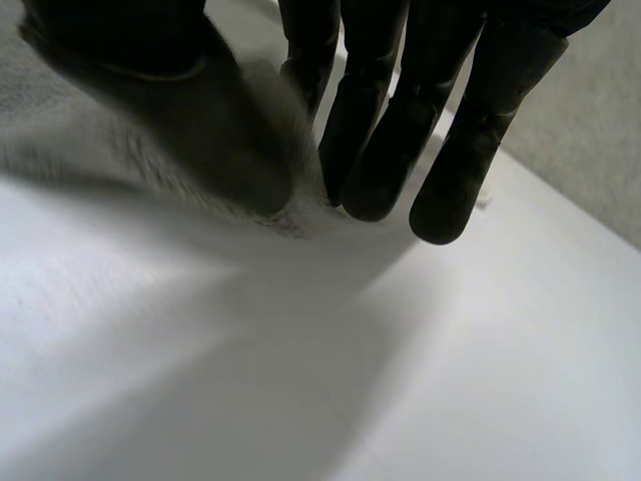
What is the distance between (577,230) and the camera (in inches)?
17.59

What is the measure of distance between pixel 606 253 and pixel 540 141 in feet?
0.620

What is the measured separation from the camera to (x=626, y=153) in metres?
0.496

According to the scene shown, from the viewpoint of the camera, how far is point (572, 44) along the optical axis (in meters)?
0.502

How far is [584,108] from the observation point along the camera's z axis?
51.1 centimetres

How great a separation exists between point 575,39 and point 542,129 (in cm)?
11.4

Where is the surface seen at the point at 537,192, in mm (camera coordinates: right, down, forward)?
(278, -56, 494)

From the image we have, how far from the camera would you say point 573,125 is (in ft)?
1.714

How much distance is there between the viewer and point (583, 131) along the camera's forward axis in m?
0.517

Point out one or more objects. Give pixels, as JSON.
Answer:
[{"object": "towel", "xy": [81, 140]}]

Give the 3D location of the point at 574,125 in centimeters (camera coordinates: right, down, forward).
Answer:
(34.4, -14.9, 52.2)

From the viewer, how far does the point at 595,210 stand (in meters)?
0.529

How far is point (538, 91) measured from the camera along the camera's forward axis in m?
0.537
